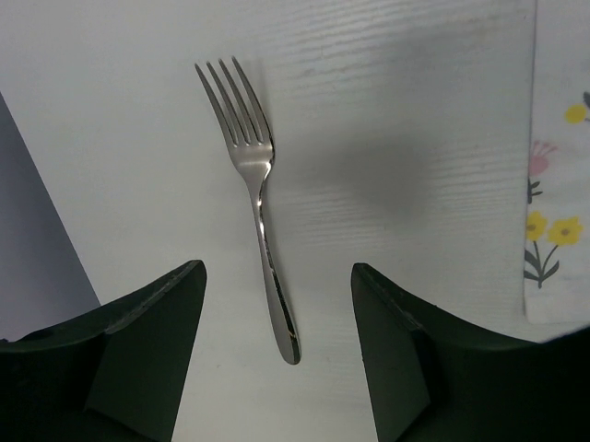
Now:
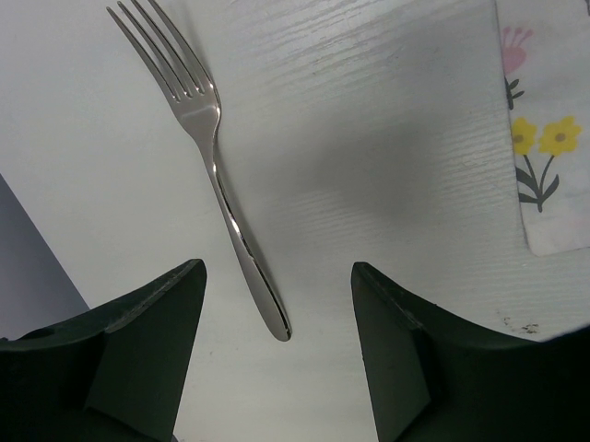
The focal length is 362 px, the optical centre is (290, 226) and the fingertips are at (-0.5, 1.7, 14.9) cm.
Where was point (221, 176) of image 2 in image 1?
[263, 212]
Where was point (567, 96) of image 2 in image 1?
[575, 201]
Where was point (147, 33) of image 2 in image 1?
[223, 86]
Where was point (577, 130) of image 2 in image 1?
[580, 228]
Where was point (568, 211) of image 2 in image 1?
[563, 291]
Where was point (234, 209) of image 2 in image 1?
[268, 236]
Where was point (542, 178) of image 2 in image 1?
[545, 261]
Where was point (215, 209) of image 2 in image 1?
[252, 239]
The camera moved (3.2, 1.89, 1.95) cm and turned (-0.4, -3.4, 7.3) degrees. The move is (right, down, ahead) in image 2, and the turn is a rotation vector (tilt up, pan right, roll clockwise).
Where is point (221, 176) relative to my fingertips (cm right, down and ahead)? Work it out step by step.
In image 1: (263, 212)
Lens distortion: small
With the camera's turn undone = (263, 212) rotated by (0.4, 3.4, -7.3) degrees = (283, 212)
Disparity in x = 283 - 221 = 62 px
Pixels from centre = 283 - 290 = -7 px
Depth = (focal length * move right - pixels from centre * move ahead) / disparity = (362 * 3.2 - (-7) * 1.95) / 62 = (1158.4 - (-13.65)) / 62 = 1172.05 / 62 = 18.9 cm
Right of the camera = (x - centre x) * depth / focal length = (221 - 290) * 18.9 / 362 = -3.6 cm
Down from the camera = (y - centre y) * depth / focal length = (176 - 226) * 18.9 / 362 = -2.6 cm
From the fingertips = (right, down, depth) - fingertips = (-3.6, -2.6, 18.9) - (-0.5, 1.7, 14.9) = (-3.1, -4.3, 4.0) cm
Between the fingers? no
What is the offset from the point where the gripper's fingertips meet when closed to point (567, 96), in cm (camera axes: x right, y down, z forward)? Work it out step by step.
In image 1: (575, 201)
Lens distortion: small
With the camera's turn undone = (575, 201) rotated by (0.4, 3.4, -7.3) degrees = (606, 158)
Disparity in y = 158 - 96 = 62 px
Pixels from centre = 158 - 226 = -68 px
Depth = (focal length * move down - pixels from centre * move ahead) / disparity = (362 * 1.89 - (-68) * 1.95) / 62 = (684.18 - (-132.6)) / 62 = 816.78 / 62 = 13.2 cm
Right of the camera ~ 10.3 cm
Down from the camera ~ -4.8 cm
From the fingertips = (right, down, depth) - fingertips = (10.3, -4.8, 13.2) - (-0.5, 1.7, 14.9) = (10.8, -6.5, -1.7) cm
Between the fingers? no
